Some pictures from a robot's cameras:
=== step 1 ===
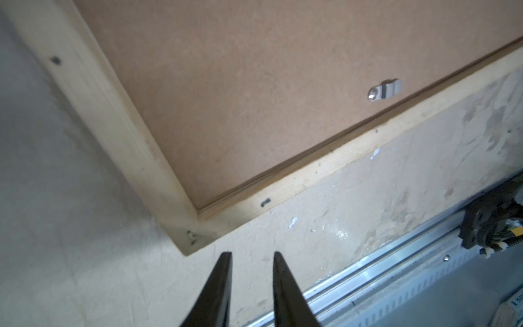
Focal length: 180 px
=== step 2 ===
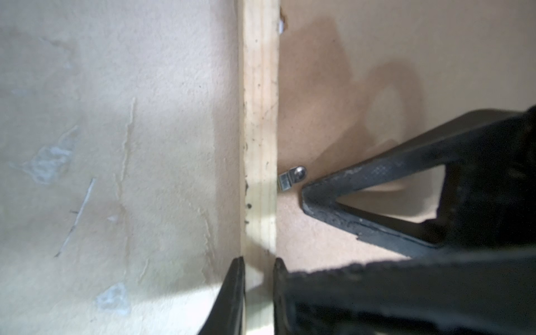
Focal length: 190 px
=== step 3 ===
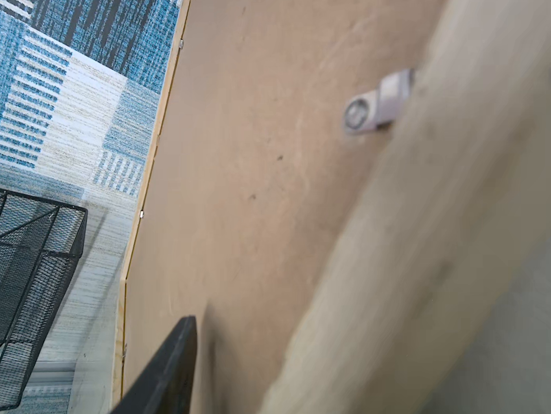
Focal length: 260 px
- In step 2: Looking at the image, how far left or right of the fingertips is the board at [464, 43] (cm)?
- right 12.4 cm
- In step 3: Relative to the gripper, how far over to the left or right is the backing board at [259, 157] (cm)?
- right 0.3 cm
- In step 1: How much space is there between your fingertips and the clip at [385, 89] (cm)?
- 12.7 cm
